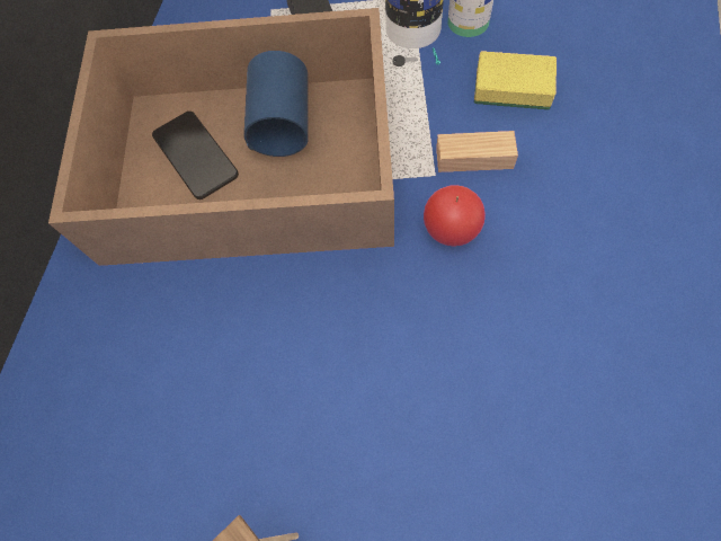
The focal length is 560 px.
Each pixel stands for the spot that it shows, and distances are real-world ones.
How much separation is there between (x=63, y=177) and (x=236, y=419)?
35.6cm

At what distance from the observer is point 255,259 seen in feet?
2.44

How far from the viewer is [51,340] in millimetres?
714

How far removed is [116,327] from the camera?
0.72 metres

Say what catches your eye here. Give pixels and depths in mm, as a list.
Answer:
- mug [276,99]: 719 mm
- phone [195,154]: 804 mm
- block [477,151]: 751 mm
- sponge [515,80]: 795 mm

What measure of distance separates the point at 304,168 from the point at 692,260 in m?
0.53

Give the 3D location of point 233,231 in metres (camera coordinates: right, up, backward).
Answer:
(-0.155, 0.048, -0.682)

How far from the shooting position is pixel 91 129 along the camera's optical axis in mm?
731

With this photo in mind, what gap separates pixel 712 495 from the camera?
598 millimetres

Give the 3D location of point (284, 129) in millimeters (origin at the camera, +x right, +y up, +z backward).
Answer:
(-109, 203, -800)

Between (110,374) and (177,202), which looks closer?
(110,374)

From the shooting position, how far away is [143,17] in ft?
3.69

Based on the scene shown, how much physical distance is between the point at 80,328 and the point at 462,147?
557mm

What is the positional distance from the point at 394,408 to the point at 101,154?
51.3 cm

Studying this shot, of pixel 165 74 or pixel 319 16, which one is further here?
pixel 165 74

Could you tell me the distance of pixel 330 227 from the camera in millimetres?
682

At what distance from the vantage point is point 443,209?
680 millimetres

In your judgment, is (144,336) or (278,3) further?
(278,3)
